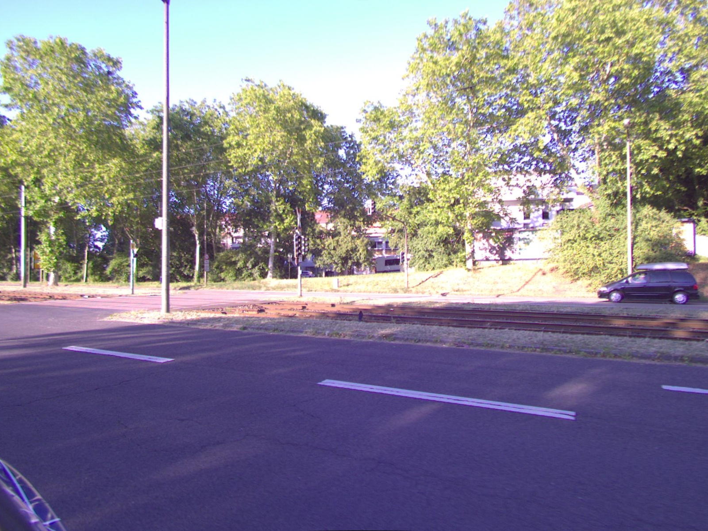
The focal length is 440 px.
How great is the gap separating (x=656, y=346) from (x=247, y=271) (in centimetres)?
5123

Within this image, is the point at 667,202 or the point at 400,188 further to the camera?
the point at 400,188

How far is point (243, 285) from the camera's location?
46153 mm

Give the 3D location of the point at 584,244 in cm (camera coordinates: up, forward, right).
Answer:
(144, 2986, 1584)

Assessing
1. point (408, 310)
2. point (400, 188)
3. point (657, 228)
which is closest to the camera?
point (408, 310)

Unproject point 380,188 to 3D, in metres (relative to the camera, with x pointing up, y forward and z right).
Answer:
(7.97, 47.14, 2.91)

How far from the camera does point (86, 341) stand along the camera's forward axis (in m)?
9.68

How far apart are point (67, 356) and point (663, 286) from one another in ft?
83.3

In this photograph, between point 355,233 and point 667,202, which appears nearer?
point 667,202

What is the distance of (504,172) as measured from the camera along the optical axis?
40.0 metres

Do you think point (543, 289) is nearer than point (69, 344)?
No

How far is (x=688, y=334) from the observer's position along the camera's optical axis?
404 inches

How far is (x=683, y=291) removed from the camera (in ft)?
71.6

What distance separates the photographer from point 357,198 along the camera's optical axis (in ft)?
170

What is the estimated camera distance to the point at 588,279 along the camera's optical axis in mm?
29315

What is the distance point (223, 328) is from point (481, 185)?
92.5 ft

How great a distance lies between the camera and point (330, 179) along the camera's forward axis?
1967 inches

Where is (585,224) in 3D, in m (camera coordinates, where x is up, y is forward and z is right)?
(2.78, 29.96, 15.94)

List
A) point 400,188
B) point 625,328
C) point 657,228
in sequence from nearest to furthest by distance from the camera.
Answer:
point 625,328
point 657,228
point 400,188

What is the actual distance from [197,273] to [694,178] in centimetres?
4920

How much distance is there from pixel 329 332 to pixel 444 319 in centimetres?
574

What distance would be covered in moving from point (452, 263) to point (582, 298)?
1492 centimetres

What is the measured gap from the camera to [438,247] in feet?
136
